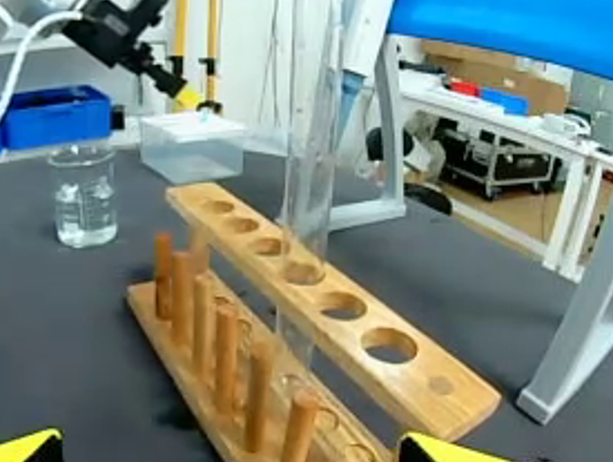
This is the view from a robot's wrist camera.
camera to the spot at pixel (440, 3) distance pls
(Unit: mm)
about 332 mm
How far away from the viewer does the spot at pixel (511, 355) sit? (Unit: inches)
about 12.4 in
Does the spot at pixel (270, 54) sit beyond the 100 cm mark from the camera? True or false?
true
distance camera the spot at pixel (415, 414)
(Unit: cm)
about 14.2 cm
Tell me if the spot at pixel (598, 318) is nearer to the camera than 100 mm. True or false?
false
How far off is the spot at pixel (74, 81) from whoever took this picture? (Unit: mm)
about 2031 mm
